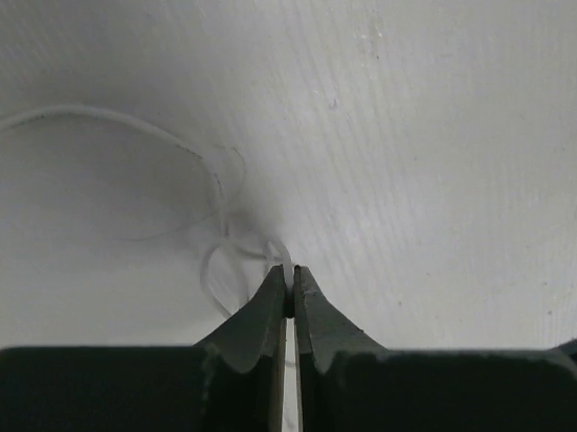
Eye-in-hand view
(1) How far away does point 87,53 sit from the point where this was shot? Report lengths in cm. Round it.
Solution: I'd estimate 11 cm.
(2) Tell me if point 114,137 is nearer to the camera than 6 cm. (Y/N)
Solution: N.
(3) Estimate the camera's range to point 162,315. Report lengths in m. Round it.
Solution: About 0.16 m from the camera.
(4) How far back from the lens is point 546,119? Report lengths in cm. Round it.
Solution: About 15 cm from the camera.
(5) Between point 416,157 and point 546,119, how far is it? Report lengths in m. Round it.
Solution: About 0.05 m, straight-line.
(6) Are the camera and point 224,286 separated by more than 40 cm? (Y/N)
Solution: N.
